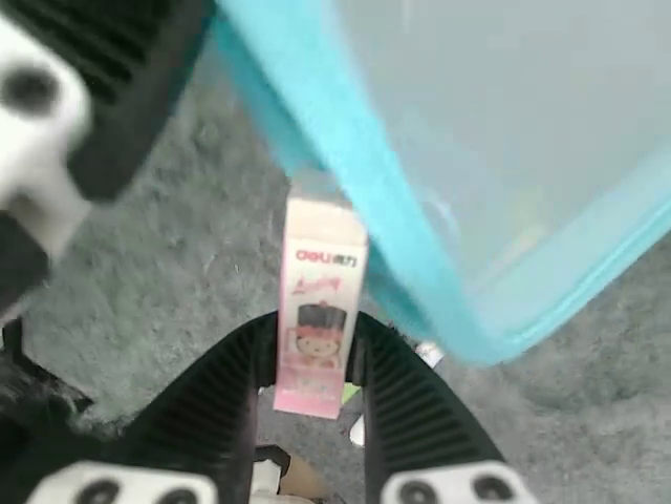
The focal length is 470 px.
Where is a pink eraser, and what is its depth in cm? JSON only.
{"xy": [320, 299], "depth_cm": 11.1}
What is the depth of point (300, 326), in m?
0.115
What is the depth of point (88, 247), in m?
0.213
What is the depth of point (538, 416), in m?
0.257
